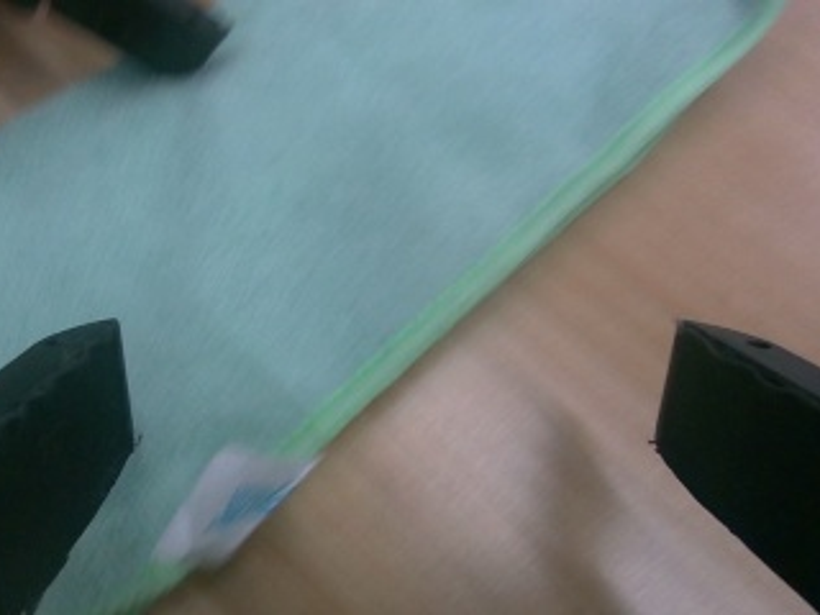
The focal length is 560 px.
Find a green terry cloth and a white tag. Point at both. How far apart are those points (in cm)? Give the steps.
Green terry cloth: pixel (280, 208), depth ≈ 14.2 cm
White tag: pixel (247, 480), depth ≈ 11.4 cm
Gap across the image ≈ 6.1 cm
Depth gap = 14.2 - 11.4 = 2.8 cm
Total distance = √(gap across the image² + depth gap²) = √(6.1² + 2.8²) = 6.7 cm
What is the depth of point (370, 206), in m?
0.141
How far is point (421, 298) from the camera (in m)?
0.131
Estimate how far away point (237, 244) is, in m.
0.138
